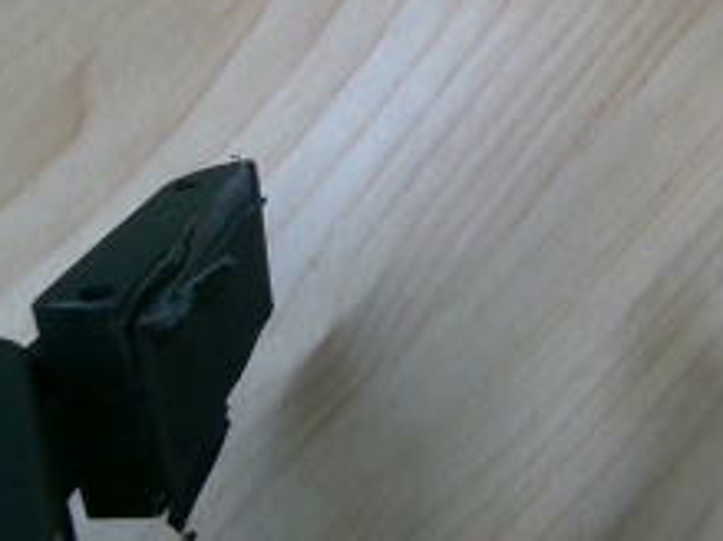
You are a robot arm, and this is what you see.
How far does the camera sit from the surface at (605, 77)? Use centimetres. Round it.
13 cm.
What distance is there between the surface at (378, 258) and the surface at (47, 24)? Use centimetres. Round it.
8 cm.
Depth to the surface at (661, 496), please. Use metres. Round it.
0.10 m.
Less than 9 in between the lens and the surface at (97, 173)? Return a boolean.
True
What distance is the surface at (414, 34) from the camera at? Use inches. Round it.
5 in.
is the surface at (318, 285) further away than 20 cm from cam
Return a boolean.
False
